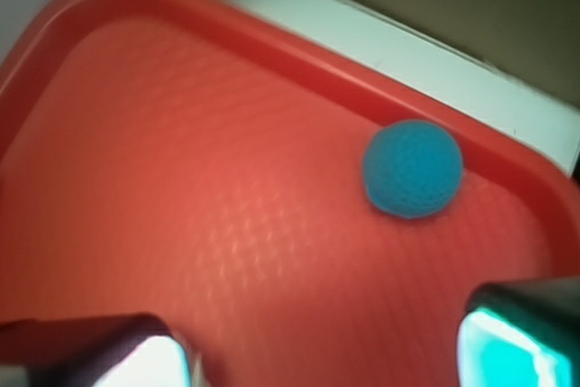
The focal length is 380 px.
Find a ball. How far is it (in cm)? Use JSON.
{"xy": [411, 163], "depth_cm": 14.2}
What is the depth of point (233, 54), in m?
0.175
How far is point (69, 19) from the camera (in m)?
0.171
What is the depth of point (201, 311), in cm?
16.0
